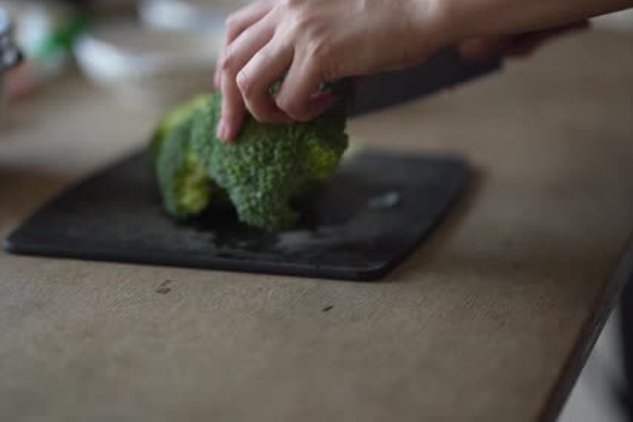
The black cutting board is how far from the camera (metres)?
Answer:
0.994
how long the black cutting board in real life
Report lengths in metres.
Answer:
0.297
